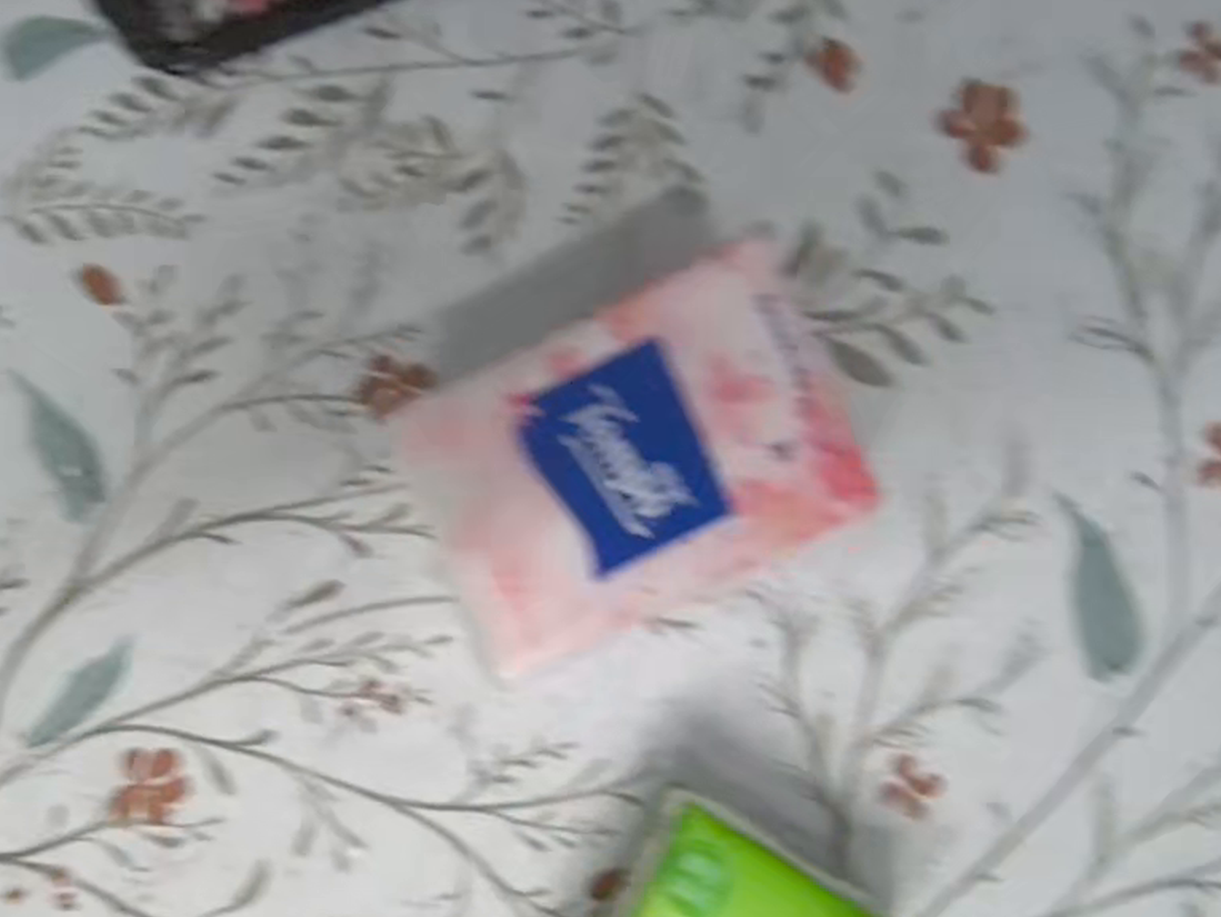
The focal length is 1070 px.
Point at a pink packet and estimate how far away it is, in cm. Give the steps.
Location: (643, 453)
Edges: (445, 555), (830, 367)
Size in the image = sqrt((830 - 445)^2 + (555 - 367)^2) = 428 px
True size ≈ 7.9 cm
Distance from the camera = focal length * true size / size in the image = 1070 * 7.9 / 428 = 19.8 cm
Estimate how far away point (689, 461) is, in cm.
19.9
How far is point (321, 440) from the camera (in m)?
0.230
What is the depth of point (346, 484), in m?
0.230
